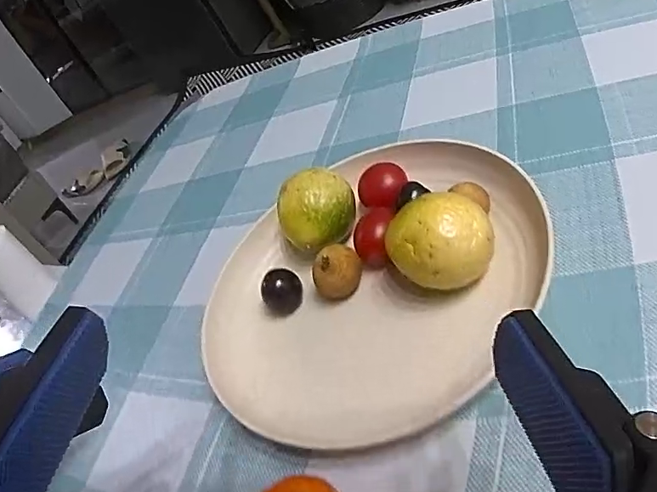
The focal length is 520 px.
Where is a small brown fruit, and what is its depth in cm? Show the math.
Position in the image: (335, 263)
Endpoints: (336, 244), (336, 299)
Apparent size = 299 − 244 = 55 px
Physical size ≈ 3.2 cm
Distance = focal length × physical size ÷ apparent size = 520 × 3.2 ÷ 55 = 30.3 cm
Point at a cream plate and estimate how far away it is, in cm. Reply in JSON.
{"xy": [372, 367], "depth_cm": 26.0}
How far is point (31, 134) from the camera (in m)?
3.363
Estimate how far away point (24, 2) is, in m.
2.668
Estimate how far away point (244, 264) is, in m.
0.354
